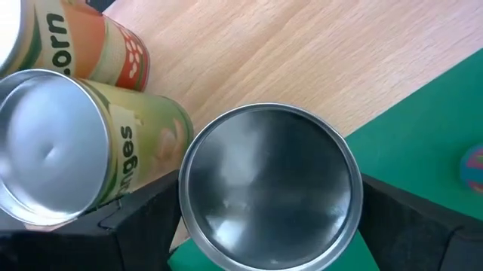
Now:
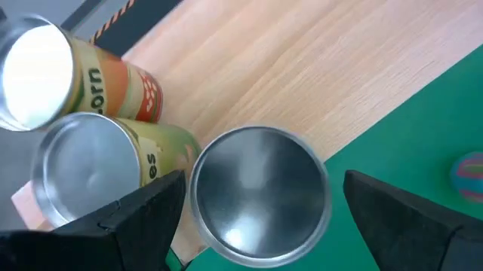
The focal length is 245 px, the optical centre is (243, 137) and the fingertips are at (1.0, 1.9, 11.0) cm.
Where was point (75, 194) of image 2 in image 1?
[30, 171]
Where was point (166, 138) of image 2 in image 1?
[148, 109]
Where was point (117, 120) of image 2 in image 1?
[84, 82]
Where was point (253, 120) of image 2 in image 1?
[253, 93]
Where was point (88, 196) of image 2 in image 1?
[46, 175]
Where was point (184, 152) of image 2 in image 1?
[172, 127]
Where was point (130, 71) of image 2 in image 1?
[109, 26]
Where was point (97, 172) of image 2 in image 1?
[58, 146]
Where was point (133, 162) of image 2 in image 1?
[101, 135]
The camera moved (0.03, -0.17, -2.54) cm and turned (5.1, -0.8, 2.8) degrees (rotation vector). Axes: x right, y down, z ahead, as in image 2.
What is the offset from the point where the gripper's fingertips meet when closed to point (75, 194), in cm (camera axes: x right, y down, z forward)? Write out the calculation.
Match in image 1: (30, 171)
Lens distortion: small
Corrected for the turn = (30, 171) rotated by (-5.1, 0.8, -2.8) degrees = (35, 203)
Disparity in x = 35 - 75 = -40 px
Pixels from centre = 35 - 243 = -208 px
Depth = (focal length · move right - pixels from centre · move ahead) / disparity = (245 · 0.03 - (-208) · (-2.54)) / (-40) = (7.35 - 528.32) / (-40) = -520.97 / (-40) = 13.0 cm
Right of the camera = (x - centre x) · depth / focal length = (75 - 243) · 13.0 / 245 = -8.9 cm
Down from the camera = (y - centre y) · depth / focal length = (194 - 137) · 13.0 / 245 = 3.0 cm
From the fingertips = (right, down, depth) - fingertips = (-8.9, 3.0, 13.0) - (1.0, 1.9, 11.0) = (-9.9, 1.1, 2.0) cm
Is that point where the fingertips would close? no
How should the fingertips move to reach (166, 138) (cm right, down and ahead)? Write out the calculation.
Match in image 1: (148, 109)
Lens distortion: small
Corrected for the turn = (148, 109) rotated by (-5.1, 0.8, -2.8) degrees = (152, 136)
Disparity in x = 152 - 166 = -14 px
Pixels from centre = 152 - 243 = -91 px
Depth = (focal length · move right - pixels from centre · move ahead) / disparity = (245 · 0.03 - (-91) · (-2.54)) / (-14) = (7.35 - 231.14) / (-14) = -223.79 / (-14) = 16.0 cm
Right of the camera = (x - centre x) · depth / focal length = (166 - 243) · 16.0 / 245 = -5.0 cm
Down from the camera = (y - centre y) · depth / focal length = (138 - 137) · 16.0 / 245 = 0.1 cm
From the fingertips = (right, down, depth) - fingertips = (-5.0, 0.1, 16.0) - (1.0, 1.9, 11.0) = (-6.0, -1.8, 5.0) cm
Is that point where the fingertips would close? no
